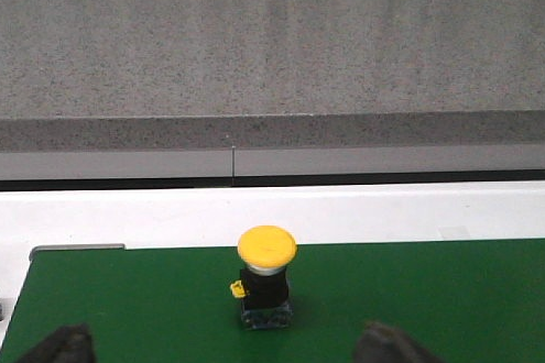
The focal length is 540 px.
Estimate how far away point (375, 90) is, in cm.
58.5
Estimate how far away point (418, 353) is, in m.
0.09
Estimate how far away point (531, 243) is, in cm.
44.6
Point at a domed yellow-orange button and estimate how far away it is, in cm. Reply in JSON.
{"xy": [265, 246], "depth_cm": 35.4}
